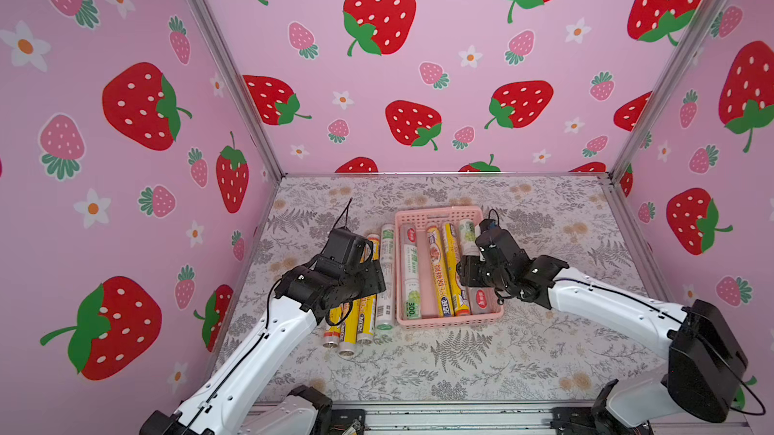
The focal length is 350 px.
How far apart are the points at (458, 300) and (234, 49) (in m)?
0.878
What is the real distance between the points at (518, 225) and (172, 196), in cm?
90.5
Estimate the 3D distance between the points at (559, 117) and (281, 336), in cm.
99.1
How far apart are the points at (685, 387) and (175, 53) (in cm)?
109.6
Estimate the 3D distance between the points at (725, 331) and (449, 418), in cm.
55.2
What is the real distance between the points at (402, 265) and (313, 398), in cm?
39.4
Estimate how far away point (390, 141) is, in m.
1.161
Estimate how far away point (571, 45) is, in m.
0.928
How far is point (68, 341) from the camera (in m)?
0.541
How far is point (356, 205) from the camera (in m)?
1.160
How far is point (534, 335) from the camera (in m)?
0.884
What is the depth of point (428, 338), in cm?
88.3
